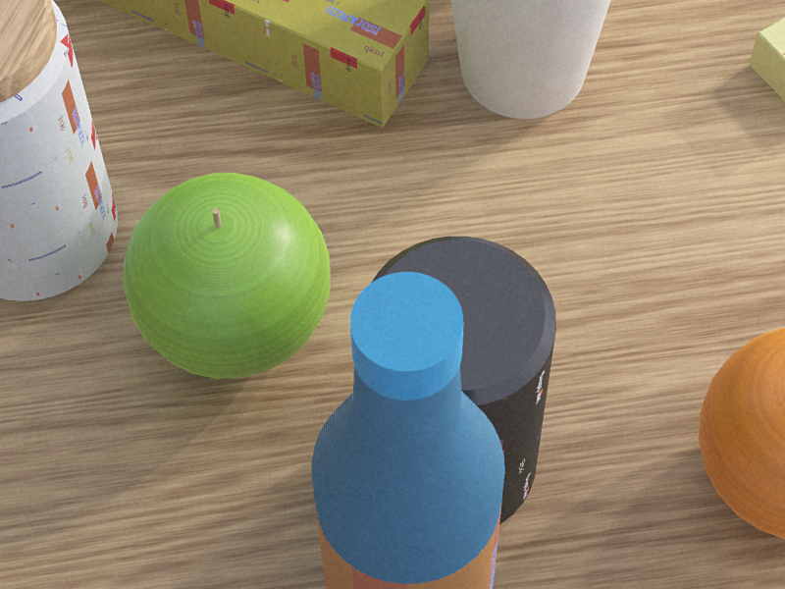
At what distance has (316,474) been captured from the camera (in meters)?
0.54

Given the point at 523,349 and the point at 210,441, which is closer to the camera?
the point at 523,349

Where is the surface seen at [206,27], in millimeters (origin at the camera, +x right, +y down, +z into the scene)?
(-83, -119, 783)

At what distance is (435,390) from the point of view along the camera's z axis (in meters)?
0.47

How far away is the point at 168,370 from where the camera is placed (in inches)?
28.26

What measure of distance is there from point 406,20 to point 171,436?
204 mm

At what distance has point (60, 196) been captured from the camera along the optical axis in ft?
2.23

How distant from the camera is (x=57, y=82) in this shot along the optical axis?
2.082 ft

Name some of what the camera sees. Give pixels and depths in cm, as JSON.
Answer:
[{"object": "bottle", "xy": [407, 452], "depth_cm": 49.8}]

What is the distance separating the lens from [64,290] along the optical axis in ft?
2.39

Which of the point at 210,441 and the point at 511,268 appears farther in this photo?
the point at 210,441

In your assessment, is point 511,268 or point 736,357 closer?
point 511,268

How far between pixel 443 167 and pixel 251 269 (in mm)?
138

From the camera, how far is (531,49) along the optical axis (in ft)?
2.38

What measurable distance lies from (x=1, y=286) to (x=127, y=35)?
0.485 ft

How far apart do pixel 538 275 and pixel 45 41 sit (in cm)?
19.2

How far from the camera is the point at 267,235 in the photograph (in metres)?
0.67

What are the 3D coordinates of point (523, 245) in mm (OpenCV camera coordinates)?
(56, -21, 745)
